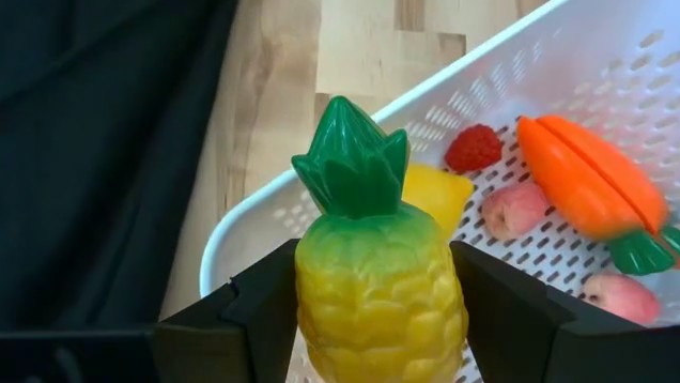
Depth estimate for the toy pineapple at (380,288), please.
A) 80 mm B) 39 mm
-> A) 80 mm
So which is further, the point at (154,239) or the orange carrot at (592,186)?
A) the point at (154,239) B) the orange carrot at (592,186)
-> A) the point at (154,239)
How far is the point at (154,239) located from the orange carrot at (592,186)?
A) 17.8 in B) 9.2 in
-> B) 9.2 in
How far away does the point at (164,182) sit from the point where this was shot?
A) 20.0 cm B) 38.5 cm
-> A) 20.0 cm
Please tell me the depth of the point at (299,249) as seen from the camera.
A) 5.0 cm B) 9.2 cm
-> B) 9.2 cm
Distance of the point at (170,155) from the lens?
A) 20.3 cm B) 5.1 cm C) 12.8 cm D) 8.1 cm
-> A) 20.3 cm
